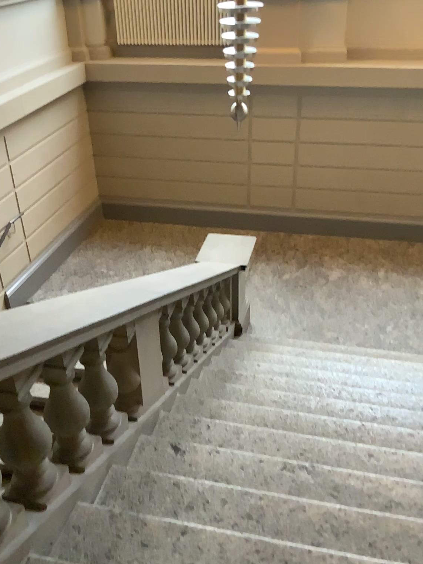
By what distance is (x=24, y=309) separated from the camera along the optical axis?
2028mm

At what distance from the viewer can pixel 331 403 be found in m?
3.78

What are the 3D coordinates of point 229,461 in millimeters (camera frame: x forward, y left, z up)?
(2819, -86, -866)

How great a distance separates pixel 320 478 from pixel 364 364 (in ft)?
7.42

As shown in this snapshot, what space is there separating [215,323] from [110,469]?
2409 millimetres

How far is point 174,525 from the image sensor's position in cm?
220

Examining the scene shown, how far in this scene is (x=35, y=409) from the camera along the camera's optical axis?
2050mm

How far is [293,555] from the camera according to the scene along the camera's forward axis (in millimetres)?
2080

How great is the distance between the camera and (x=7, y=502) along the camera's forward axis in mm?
1940

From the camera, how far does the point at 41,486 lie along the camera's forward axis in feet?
6.94

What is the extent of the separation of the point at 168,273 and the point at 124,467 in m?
1.23

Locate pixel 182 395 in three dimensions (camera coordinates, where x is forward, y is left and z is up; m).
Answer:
(3.67, 0.18, -0.71)

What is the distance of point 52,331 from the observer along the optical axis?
73.6 inches

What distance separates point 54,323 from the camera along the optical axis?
1947 mm

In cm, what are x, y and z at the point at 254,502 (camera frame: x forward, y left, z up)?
(244, -18, -92)

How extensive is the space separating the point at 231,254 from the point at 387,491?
2.27 metres
